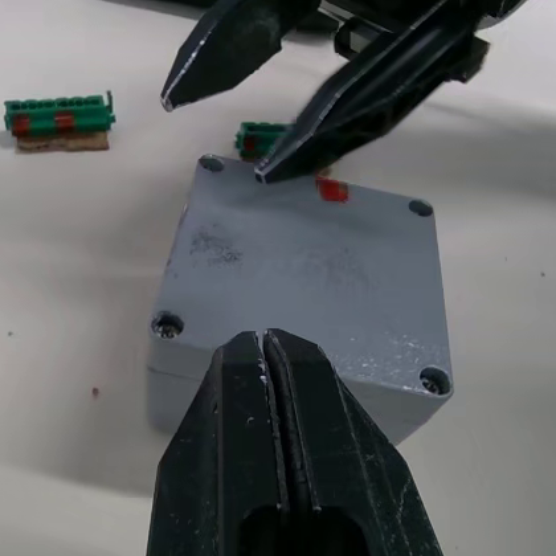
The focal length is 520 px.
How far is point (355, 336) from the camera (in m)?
0.126
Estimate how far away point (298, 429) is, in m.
0.064
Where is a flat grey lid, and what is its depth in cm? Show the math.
Location: (313, 273)
Opposite edges: (166, 265), (441, 282)
Apparent size = √((441 - 166)² + (282 - 265)²) = 276 px
Physical size ≈ 7.4 cm
Depth = focal length · physical size / apparent size = 520 · 7.4 / 276 = 13.9 cm
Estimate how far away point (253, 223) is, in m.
0.141
